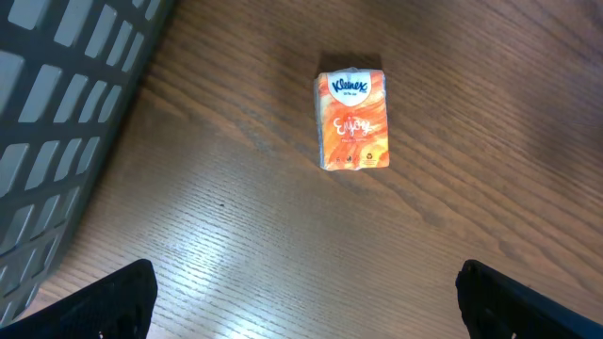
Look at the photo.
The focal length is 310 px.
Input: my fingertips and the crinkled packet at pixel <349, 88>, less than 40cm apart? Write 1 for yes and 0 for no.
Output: 1
